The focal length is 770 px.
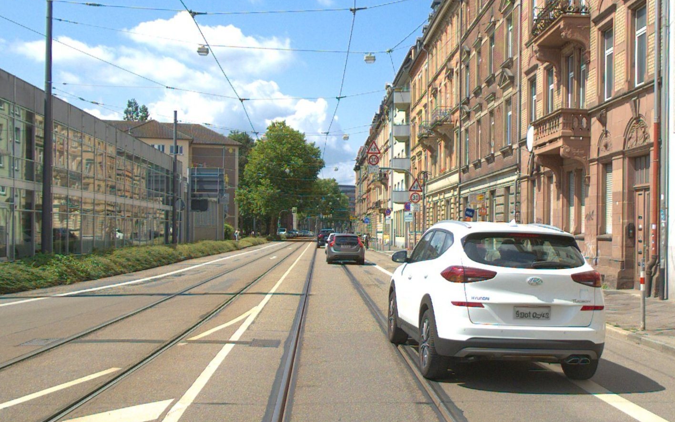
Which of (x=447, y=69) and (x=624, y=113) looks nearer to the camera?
(x=624, y=113)

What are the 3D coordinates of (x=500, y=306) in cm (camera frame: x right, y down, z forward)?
(151, 85, 705)

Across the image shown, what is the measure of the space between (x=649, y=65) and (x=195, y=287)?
12598mm

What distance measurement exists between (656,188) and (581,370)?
10.8 metres

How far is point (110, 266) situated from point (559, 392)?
2194cm

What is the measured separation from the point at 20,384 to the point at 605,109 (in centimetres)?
1751

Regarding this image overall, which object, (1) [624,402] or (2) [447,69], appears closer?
(1) [624,402]

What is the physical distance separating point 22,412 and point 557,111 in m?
18.8

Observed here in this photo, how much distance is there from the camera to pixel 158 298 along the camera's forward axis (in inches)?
673

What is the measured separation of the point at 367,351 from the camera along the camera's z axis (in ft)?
31.9

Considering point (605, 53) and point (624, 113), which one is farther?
point (605, 53)

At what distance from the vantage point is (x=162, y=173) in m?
60.6

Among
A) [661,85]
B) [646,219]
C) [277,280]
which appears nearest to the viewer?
[661,85]

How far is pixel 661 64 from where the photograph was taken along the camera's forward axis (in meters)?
17.5

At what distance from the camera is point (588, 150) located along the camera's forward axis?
2211 centimetres

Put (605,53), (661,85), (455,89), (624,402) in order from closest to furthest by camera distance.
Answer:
1. (624,402)
2. (661,85)
3. (605,53)
4. (455,89)

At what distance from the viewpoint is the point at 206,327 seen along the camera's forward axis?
11.9m

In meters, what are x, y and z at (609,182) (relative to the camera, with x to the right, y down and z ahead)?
(7.68, -0.77, 21.28)

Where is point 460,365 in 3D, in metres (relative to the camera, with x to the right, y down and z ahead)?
(1.20, 1.44, 7.43)

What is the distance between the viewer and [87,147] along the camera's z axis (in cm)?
4137

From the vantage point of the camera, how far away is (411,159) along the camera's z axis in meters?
64.8

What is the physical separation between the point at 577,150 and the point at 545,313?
632 inches

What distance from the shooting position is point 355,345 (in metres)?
10.1
